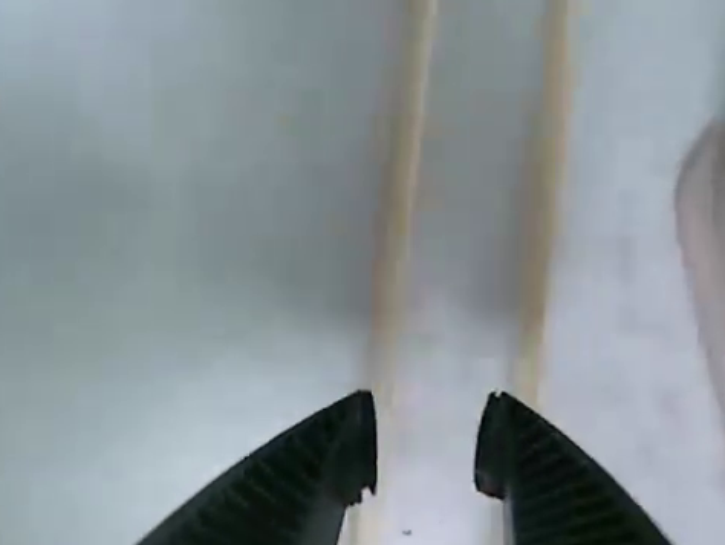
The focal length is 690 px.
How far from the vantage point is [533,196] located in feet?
0.497

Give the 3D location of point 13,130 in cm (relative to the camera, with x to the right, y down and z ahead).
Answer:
(-6.7, -2.7, 14.1)

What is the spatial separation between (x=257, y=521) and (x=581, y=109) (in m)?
0.109

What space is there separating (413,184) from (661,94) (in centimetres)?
6.0

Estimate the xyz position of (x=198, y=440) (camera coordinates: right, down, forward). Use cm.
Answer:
(-3.5, 3.6, 15.0)

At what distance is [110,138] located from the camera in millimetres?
143

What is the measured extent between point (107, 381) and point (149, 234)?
32mm

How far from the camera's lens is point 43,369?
0.146 metres

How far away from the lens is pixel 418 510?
15.6 centimetres

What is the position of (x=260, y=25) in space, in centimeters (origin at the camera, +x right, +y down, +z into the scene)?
(-2.0, -4.9, 14.3)

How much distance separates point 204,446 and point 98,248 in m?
0.047

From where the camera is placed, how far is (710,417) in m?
0.160

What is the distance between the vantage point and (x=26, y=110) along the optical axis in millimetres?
141

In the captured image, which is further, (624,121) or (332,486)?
(624,121)

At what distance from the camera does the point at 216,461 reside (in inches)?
5.92

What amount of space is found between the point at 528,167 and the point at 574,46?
27mm

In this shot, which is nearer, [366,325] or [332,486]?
[332,486]

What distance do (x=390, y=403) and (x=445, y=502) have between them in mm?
27

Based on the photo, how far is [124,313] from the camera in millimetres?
146

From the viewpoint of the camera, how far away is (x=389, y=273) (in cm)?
15.0
